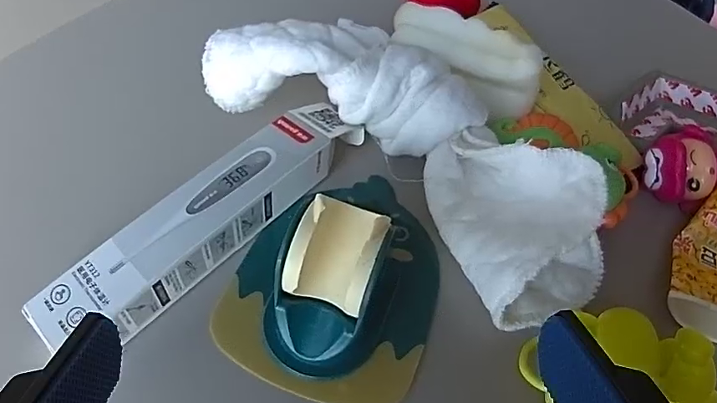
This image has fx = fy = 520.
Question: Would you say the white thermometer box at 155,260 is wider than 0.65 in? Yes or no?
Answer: yes

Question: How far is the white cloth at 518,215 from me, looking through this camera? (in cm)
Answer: It's roughly 19.3 cm from the lens.

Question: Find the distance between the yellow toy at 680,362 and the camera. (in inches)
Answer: 6.3 in from the camera.

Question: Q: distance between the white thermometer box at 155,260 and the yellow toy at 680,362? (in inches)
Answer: 8.0 in or so.

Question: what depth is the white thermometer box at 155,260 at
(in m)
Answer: 0.174 m or so.

